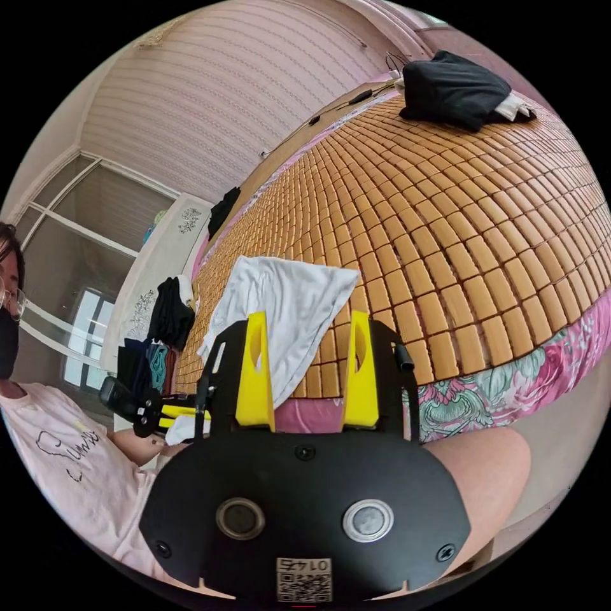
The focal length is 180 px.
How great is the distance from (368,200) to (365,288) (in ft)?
0.505

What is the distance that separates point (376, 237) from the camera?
0.207 meters

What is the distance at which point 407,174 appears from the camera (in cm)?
19.5

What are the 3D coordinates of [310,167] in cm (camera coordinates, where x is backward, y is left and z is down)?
(-44.6, -1.7, -43.9)

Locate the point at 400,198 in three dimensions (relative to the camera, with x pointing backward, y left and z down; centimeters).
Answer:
(-19.7, -13.0, -15.4)

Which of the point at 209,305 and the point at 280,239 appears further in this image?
the point at 209,305

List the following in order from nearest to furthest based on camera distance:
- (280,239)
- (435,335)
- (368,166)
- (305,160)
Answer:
(435,335) < (368,166) < (280,239) < (305,160)

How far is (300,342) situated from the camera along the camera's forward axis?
231mm

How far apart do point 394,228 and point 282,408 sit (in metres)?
0.281

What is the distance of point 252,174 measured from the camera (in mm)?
1318

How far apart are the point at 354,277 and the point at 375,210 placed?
0.372ft

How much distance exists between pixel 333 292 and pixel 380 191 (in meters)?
0.179

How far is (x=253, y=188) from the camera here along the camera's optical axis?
36.99 inches

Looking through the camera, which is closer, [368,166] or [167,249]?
[368,166]

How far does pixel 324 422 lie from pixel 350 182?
39.0cm

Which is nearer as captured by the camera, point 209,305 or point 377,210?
point 377,210

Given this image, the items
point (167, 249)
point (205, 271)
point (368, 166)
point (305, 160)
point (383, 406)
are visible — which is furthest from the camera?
point (167, 249)

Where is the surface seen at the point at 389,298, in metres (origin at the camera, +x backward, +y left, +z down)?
(-0.174, -0.088, -0.012)

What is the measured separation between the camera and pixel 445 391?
0.374 feet

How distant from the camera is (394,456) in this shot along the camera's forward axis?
0.130ft

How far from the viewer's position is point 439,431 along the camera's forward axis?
113 mm

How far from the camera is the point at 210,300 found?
2.131 feet

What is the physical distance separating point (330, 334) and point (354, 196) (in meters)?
0.233
